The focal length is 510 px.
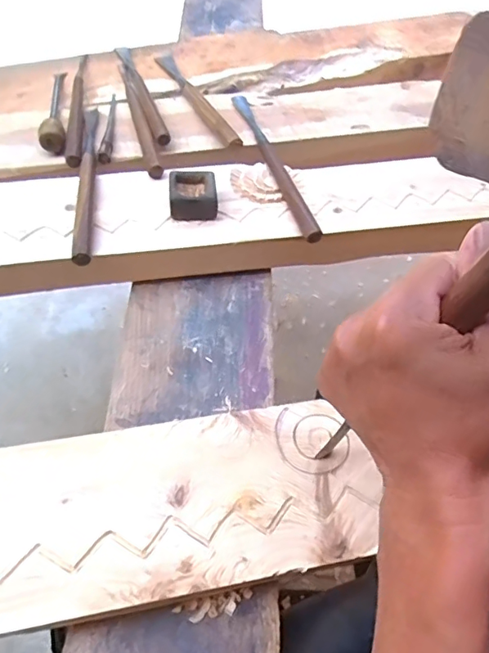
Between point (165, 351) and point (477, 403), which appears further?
point (165, 351)

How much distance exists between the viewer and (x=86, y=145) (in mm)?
575

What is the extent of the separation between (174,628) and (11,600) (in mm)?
112

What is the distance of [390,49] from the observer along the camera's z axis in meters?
0.78

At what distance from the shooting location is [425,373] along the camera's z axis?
21.7 centimetres

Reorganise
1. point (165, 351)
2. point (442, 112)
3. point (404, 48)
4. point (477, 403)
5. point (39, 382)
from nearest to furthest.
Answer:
point (442, 112) < point (477, 403) < point (165, 351) < point (404, 48) < point (39, 382)

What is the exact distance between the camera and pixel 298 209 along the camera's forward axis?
0.52 metres

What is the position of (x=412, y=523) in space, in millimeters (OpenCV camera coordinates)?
(78, 91, 236)

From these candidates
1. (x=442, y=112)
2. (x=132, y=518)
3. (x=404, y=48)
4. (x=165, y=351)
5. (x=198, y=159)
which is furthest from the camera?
(x=404, y=48)

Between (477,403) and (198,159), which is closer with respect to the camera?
(477,403)

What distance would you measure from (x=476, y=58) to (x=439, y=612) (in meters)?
0.21

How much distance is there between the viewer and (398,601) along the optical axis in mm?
234

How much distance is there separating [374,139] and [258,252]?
0.24 metres

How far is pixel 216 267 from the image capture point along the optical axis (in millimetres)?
537

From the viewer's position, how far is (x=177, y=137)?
1.967 ft

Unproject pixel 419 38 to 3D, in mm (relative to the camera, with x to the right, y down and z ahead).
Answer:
(275, -454, 798)

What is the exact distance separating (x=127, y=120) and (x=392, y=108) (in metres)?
0.34

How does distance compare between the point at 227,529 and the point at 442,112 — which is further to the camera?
the point at 227,529

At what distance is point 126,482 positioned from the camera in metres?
0.36

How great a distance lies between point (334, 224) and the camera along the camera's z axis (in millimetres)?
534

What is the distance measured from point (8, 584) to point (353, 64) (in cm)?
77.3

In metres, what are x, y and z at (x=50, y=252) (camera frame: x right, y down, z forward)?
(-0.185, -0.071, 0.483)

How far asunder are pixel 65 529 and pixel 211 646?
0.428 feet
